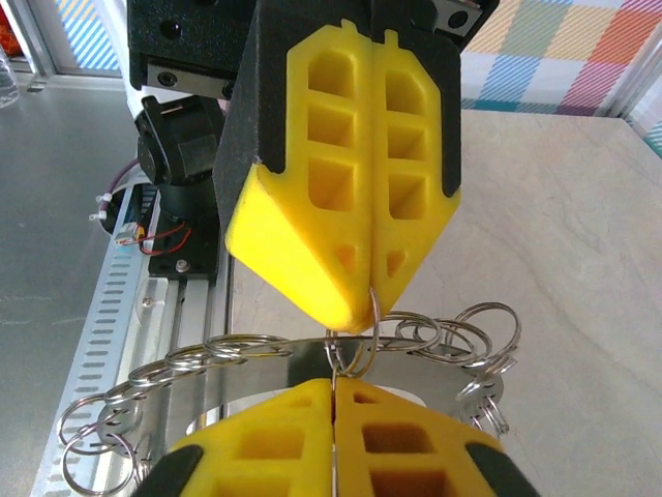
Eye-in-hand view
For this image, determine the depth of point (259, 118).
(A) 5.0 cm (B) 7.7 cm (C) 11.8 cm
(B)
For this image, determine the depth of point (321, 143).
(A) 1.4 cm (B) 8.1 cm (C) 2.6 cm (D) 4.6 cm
(B)
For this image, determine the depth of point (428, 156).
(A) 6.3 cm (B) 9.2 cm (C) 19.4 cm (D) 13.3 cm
(B)
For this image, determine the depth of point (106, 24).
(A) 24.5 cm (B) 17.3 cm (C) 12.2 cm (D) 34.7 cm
(D)
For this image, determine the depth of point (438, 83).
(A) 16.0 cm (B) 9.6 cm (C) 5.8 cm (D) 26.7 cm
(B)
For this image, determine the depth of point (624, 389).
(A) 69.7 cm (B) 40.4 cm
(B)
